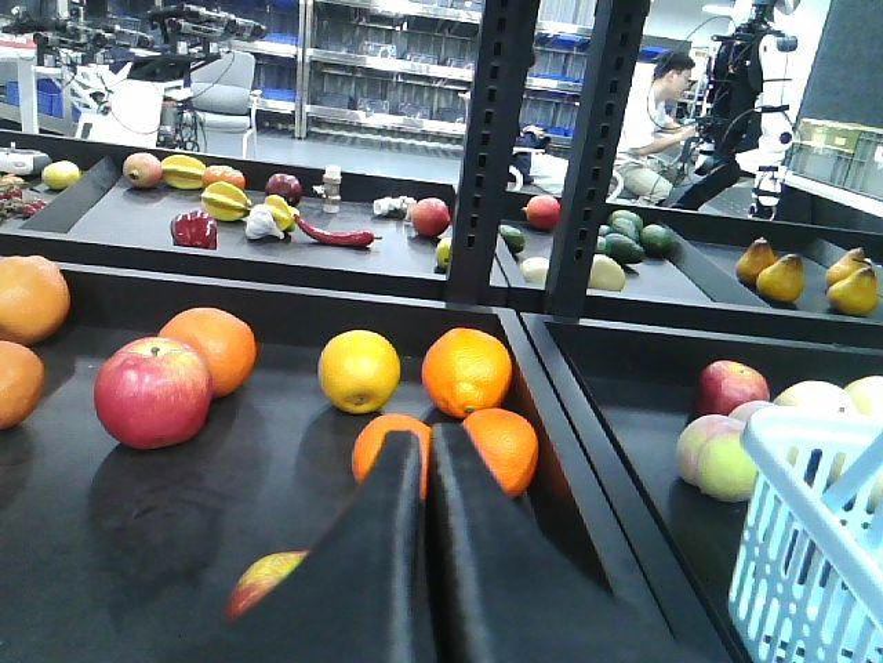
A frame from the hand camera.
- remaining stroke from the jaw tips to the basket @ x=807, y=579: 8.0 in.
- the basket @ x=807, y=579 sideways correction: 8.7 in right.
